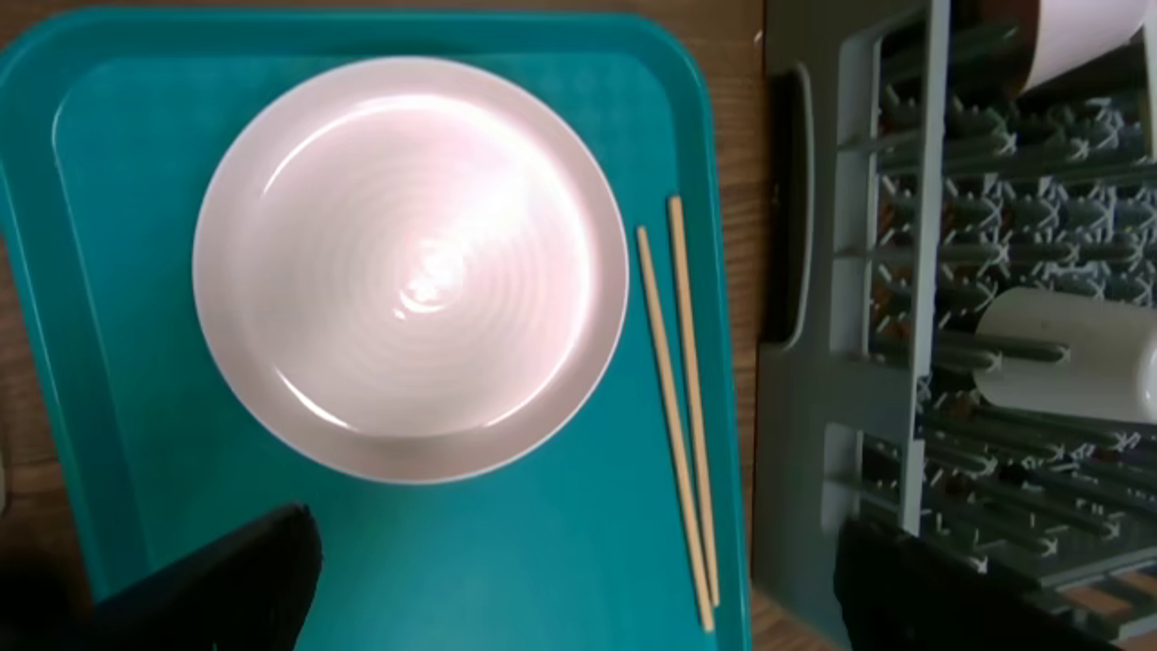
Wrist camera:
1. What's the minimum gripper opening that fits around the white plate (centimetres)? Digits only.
18.3
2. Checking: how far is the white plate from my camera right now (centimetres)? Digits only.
26.7
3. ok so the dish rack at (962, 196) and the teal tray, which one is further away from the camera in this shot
dish rack
